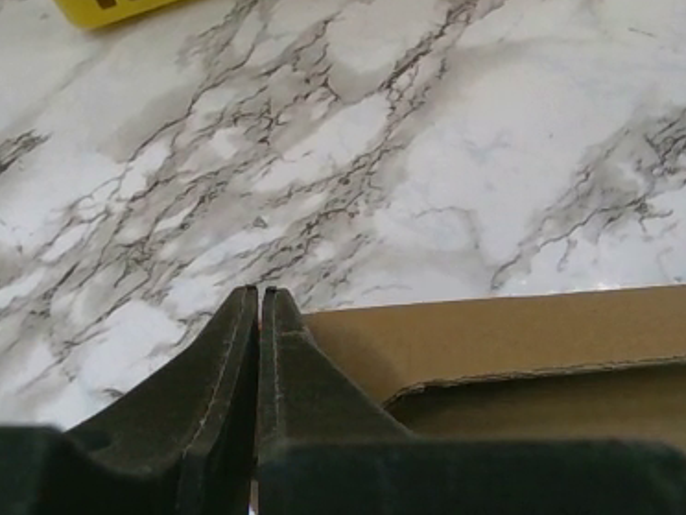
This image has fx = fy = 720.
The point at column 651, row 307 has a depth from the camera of 149 millimeters.
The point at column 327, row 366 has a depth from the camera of 103 millimeters.
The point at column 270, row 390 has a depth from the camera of 93 millimeters.
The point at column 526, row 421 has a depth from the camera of 147 millimeters.
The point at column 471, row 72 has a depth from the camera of 339 millimeters.
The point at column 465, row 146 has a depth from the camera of 321 millimeters.
